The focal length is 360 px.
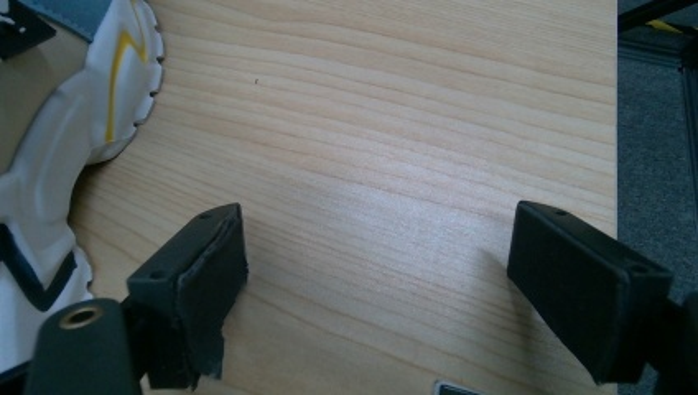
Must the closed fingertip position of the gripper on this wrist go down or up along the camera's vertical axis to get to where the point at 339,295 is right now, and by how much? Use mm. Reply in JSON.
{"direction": "down", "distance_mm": 22}

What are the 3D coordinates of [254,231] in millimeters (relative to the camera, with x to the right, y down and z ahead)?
(-30, 11, 113)

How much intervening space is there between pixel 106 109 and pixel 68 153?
0.02m

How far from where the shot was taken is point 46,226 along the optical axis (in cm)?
9.3

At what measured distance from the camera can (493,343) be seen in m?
0.10

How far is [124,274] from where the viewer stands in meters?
0.11

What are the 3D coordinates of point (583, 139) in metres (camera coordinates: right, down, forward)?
(0.085, -0.021, 0.129)

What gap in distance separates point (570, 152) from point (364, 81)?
0.08m

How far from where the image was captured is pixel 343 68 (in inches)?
5.79

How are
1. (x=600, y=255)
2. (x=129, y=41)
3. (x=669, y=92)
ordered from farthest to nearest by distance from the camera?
(x=669, y=92), (x=129, y=41), (x=600, y=255)

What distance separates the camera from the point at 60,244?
96 mm

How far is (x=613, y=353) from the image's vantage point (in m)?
0.06

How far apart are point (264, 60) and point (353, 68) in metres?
0.04

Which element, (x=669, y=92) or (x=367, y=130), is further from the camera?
(x=669, y=92)

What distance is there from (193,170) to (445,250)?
0.290 ft

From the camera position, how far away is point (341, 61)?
0.15 meters

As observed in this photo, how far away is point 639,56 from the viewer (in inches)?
39.18

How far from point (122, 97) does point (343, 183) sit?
0.272 feet

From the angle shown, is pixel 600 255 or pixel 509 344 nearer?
pixel 600 255

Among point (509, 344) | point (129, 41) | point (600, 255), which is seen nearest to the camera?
point (600, 255)

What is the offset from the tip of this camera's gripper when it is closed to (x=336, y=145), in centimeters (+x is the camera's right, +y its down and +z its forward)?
(-1.3, -2.5, 1.6)

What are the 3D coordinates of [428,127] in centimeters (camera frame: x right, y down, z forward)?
(3.0, -2.6, 13.2)

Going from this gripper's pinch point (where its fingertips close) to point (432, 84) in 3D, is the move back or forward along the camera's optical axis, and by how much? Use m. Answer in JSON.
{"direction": "forward", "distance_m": 0.030}

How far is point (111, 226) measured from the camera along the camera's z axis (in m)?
0.11

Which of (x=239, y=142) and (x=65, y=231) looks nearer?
(x=65, y=231)

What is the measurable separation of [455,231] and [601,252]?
50 mm

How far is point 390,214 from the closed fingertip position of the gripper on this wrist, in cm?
0.6
